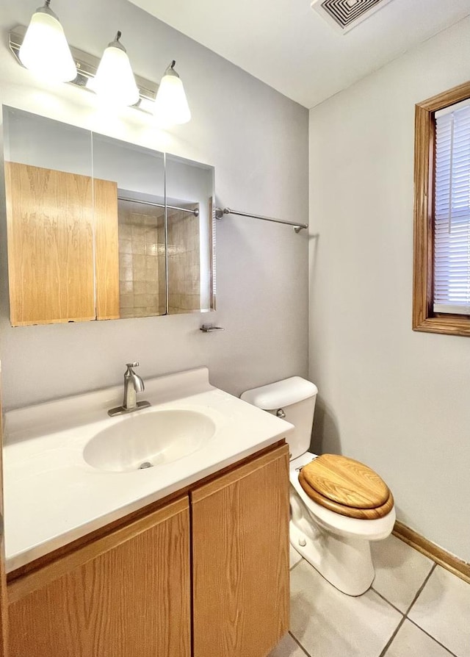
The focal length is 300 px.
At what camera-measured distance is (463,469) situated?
1.32m

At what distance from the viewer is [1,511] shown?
0.40 meters

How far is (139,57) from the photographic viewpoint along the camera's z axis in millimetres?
1168

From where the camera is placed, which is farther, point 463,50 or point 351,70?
point 351,70

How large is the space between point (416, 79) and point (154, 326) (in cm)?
158

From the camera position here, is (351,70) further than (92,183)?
Yes

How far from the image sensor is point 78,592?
612mm

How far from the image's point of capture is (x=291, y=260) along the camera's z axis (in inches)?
69.6

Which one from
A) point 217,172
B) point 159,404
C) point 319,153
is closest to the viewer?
point 159,404

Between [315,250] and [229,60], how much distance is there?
1.02 meters

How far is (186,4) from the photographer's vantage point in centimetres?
114

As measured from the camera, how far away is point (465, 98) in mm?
1232

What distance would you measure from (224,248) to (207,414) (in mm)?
780

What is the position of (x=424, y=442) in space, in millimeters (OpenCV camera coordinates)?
(896, 537, 1442)

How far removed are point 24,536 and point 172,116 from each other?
1363mm

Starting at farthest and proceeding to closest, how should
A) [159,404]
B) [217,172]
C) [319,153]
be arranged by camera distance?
1. [319,153]
2. [217,172]
3. [159,404]

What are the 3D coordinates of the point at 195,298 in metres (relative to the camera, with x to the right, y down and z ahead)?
(-0.17, -0.13, 1.33)

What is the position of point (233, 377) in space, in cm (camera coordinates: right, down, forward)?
(-1, 25, 154)

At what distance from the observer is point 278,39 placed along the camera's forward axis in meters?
1.30

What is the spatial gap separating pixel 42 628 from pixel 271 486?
60 cm

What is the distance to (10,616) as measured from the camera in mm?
554

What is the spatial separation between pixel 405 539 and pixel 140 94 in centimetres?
231

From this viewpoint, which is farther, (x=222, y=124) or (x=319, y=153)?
(x=319, y=153)
